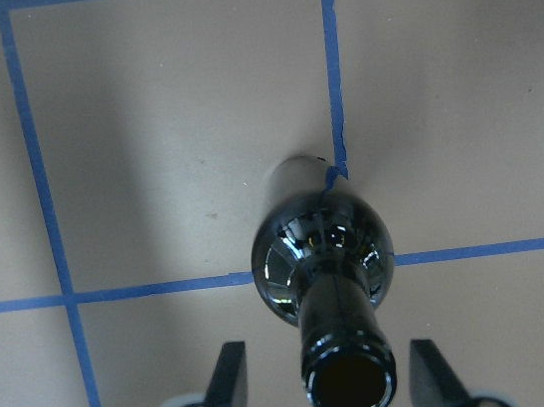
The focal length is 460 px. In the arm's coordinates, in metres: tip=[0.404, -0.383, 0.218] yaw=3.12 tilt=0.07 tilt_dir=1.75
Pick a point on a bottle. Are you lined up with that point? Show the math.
Bottle: pixel (322, 260)
Spot straight below the gripper: (326, 361)
Offset right in the picture: about 0.003 m
Offset up in the picture: about 0.021 m
Picture right, in the arm's axes = (cos(yaw), sin(yaw)) = (cos(3.12), sin(3.12)) = (-1.000, 0.022)
Picture up, in the arm's axes = (-sin(yaw), cos(yaw)) = (-0.022, -1.000)
Move = offset right * picture right + offset up * picture up = 0.003 * (-1.000, 0.022) + 0.021 * (-0.022, -1.000) = (-0.003, -0.021) m
New position = tip + move = (0.404, -0.383) + (-0.003, -0.021) = (0.401, -0.404) m
Distance to move = sqrt((-0.003)^2 + (-0.021)^2) = 0.021 m
Lined up (within 0.02 m)? 0.021 >= 0.02, so no
